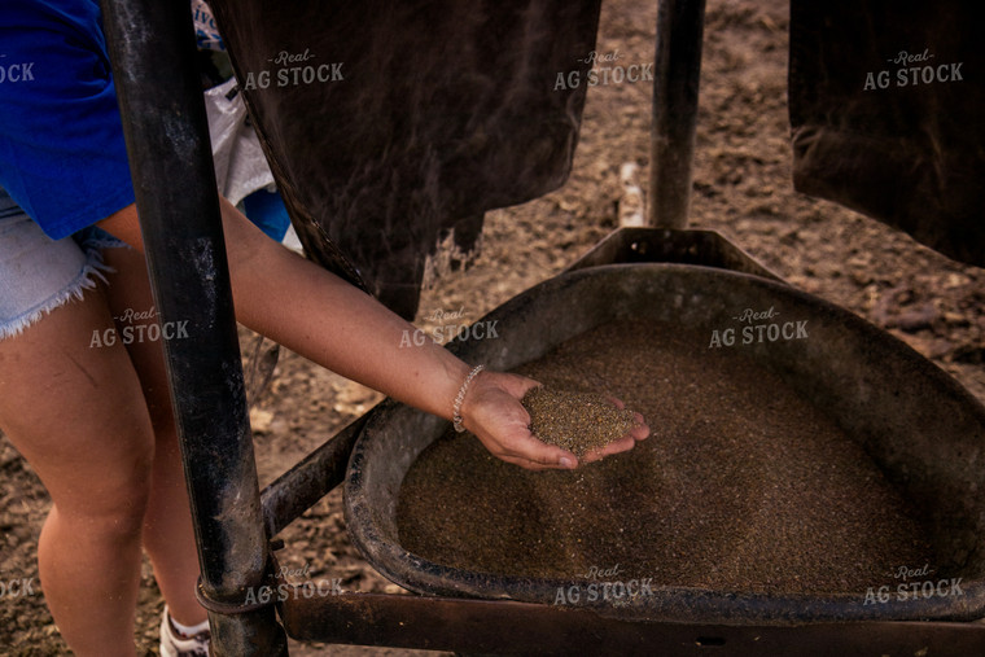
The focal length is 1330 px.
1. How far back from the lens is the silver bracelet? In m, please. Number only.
1.139
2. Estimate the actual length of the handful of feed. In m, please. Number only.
0.102
